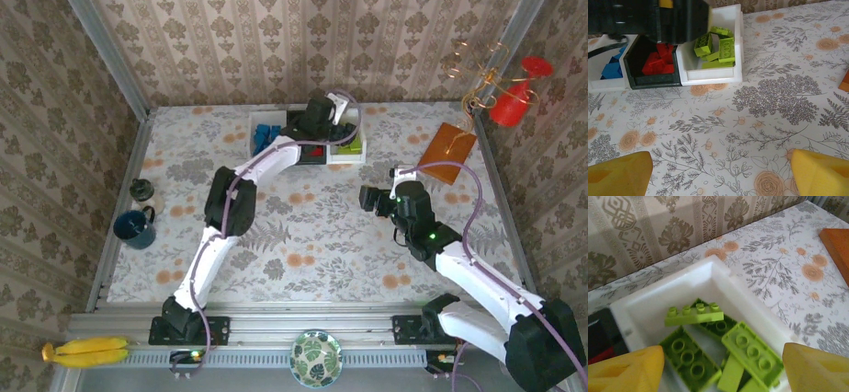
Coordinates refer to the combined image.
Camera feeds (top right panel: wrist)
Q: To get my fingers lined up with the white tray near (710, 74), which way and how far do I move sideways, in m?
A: 0.017 left
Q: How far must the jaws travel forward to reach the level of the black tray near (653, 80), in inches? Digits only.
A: 9.7
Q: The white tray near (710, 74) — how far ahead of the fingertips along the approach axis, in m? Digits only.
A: 0.221
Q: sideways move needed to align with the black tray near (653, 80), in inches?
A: 5.4 left
